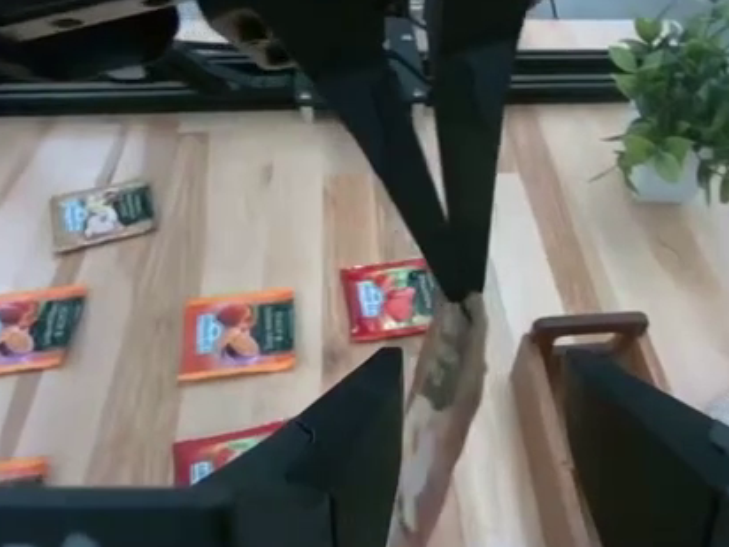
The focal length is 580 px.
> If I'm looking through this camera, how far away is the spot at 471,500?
0.328 m
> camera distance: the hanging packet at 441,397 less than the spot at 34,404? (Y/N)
Y
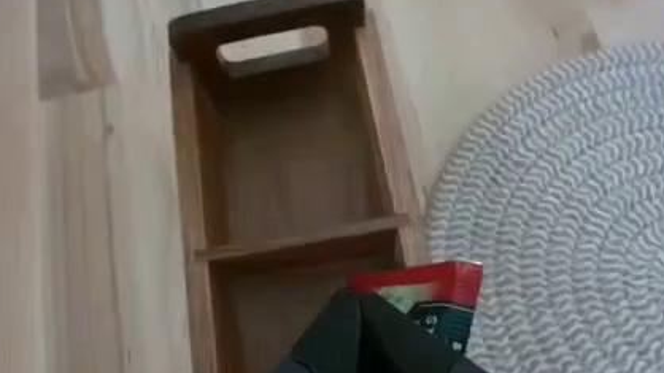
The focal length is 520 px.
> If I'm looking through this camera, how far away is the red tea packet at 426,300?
0.137 m
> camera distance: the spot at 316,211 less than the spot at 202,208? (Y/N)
N
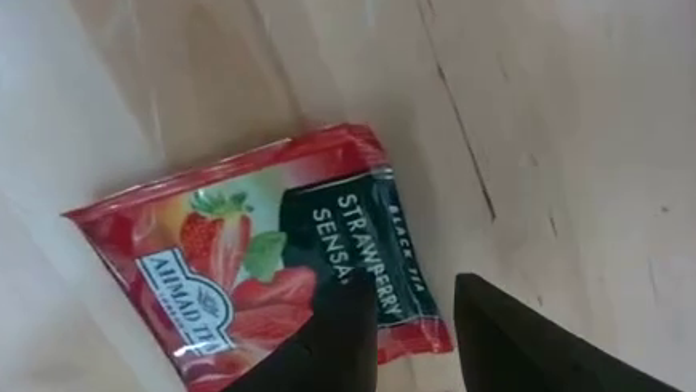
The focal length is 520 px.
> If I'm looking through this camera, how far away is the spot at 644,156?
0.104 m
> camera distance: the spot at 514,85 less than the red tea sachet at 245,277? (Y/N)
Y
